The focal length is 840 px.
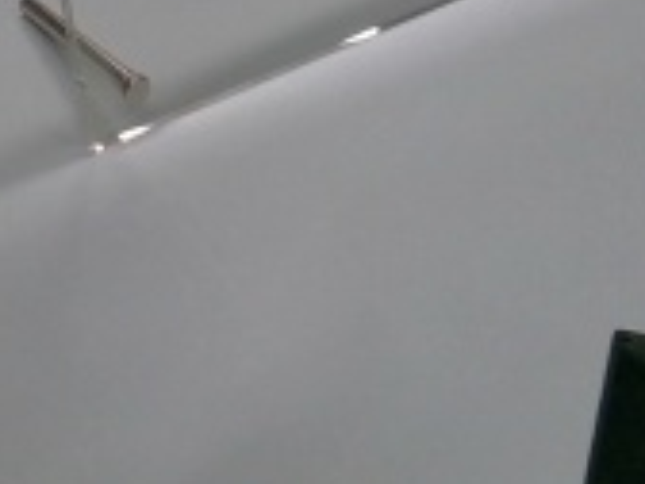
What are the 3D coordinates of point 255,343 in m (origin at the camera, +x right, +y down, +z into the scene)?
(-0.016, 0.023, 0.192)

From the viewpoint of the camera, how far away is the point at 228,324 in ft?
0.636

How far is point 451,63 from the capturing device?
27.1cm

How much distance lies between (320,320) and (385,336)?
0.015 metres

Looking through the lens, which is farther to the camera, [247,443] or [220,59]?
[220,59]

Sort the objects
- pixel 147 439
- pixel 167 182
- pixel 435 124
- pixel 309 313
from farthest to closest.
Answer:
pixel 435 124 > pixel 167 182 > pixel 309 313 > pixel 147 439

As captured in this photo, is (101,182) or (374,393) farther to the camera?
(101,182)

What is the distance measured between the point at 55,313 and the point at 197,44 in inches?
4.33

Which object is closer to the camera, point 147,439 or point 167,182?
point 147,439

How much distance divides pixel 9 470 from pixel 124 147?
0.100 m

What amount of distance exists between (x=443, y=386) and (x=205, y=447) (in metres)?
0.055

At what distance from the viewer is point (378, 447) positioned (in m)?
0.179

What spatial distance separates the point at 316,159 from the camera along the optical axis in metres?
0.235

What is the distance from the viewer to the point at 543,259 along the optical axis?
0.726 feet

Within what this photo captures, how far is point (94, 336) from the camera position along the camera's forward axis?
0.186 meters

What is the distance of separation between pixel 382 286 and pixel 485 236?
3.2 centimetres

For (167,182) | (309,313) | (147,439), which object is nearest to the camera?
(147,439)

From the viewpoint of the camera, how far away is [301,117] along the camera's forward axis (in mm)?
246

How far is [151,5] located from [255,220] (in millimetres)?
99

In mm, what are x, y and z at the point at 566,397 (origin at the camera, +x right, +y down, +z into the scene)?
(52, 34, 195)

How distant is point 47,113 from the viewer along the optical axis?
23.4 centimetres

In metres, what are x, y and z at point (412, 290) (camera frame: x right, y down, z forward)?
(0.020, 0.012, 0.209)

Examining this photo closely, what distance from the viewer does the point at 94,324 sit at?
0.617 ft
